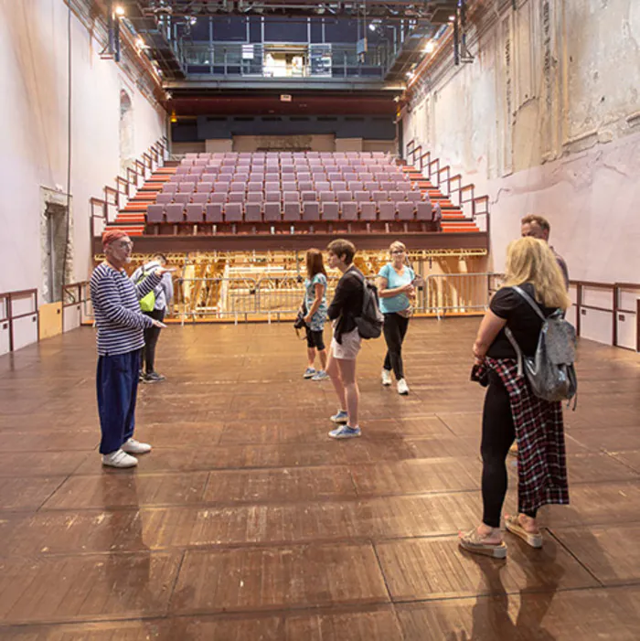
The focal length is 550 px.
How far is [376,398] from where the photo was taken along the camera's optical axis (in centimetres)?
541

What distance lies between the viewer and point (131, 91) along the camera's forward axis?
16516mm

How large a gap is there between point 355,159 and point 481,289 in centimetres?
772

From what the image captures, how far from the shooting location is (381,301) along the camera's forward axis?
5375 millimetres

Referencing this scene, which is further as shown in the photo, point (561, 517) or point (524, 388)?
point (561, 517)

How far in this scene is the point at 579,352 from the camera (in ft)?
24.9

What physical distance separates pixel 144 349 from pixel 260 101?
717 inches

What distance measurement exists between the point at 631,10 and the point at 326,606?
846cm

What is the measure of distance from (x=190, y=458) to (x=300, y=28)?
24226mm

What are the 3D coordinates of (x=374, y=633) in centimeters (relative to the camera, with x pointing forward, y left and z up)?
(202, -20, -114)

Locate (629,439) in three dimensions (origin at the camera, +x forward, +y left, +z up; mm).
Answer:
(4059, -2272, -872)

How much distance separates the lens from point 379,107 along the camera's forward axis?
22.9m

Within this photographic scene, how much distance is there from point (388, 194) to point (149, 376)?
10378 millimetres

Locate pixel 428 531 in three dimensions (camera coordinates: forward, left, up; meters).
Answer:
(2.78, -0.54, -1.06)

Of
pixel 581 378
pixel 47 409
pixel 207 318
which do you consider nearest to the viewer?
pixel 47 409

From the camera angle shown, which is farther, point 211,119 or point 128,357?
point 211,119

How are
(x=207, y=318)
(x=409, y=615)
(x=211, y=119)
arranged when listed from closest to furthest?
1. (x=409, y=615)
2. (x=207, y=318)
3. (x=211, y=119)

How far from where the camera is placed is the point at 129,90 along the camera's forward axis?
53.6ft

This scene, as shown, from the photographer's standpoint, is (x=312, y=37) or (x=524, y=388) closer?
(x=524, y=388)

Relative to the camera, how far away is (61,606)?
7.21 feet

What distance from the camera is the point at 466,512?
2988 millimetres

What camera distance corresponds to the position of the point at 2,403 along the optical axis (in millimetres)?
5348

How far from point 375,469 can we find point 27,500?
2095 mm
